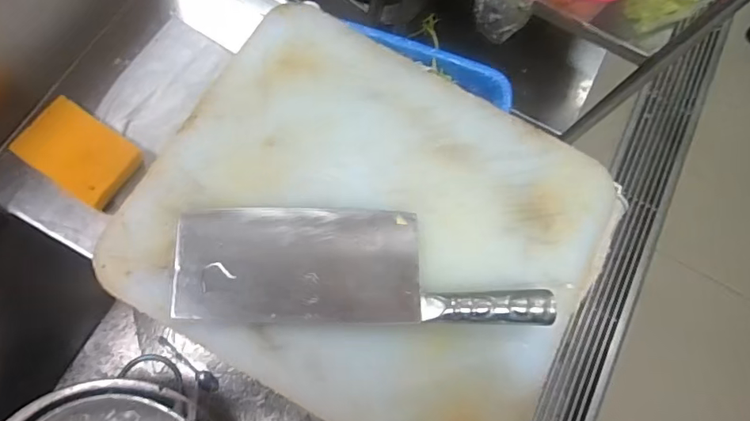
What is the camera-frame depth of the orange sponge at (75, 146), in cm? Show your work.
Edge pixels: (32, 121), (122, 187)
Physical size across the line of sight: about 10.5 cm
Size in the image = sqrt((122 - 32)^2 + (187 - 121)^2) = 112 px
Focal length: about 500 px
Distance from the camera = focal length * physical size / size in the image = 500 * 10.5 / 112 = 46.9 cm
